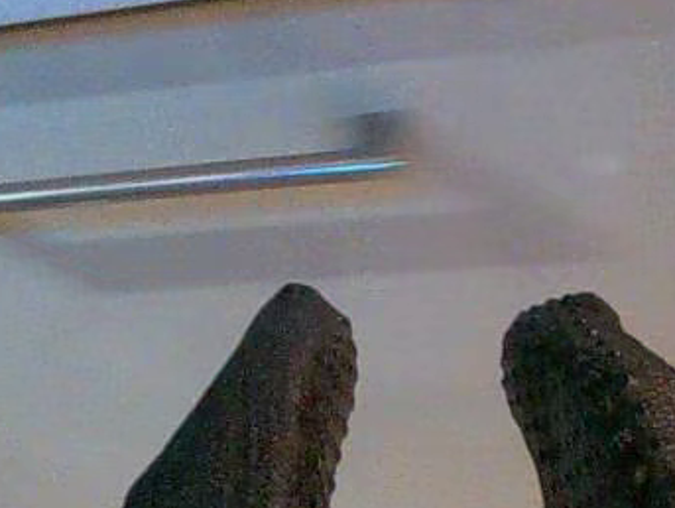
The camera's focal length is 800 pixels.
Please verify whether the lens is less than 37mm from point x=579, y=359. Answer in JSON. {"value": false}
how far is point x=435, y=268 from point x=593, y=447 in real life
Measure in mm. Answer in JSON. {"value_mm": 195}
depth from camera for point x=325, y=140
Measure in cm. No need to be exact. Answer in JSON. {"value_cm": 25}
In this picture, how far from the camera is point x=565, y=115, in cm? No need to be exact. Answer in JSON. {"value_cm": 23}
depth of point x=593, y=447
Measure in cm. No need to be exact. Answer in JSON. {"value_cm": 8}
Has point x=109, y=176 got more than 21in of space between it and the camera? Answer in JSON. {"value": false}
